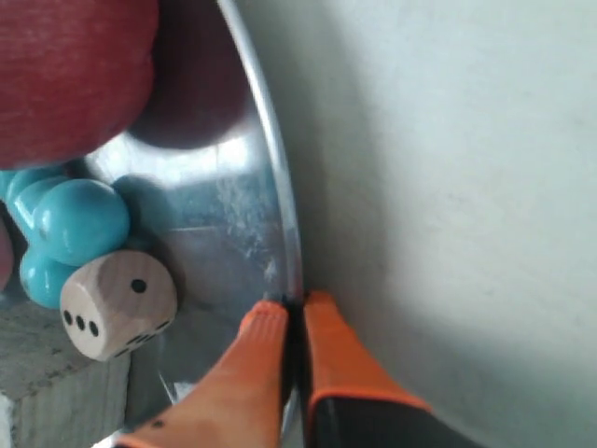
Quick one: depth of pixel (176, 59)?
13.2 cm
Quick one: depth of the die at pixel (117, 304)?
14.2 cm
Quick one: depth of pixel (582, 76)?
8.5 cm
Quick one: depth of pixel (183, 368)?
16.5 cm
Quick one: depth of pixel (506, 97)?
9.4 cm
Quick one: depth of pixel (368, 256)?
12.1 cm
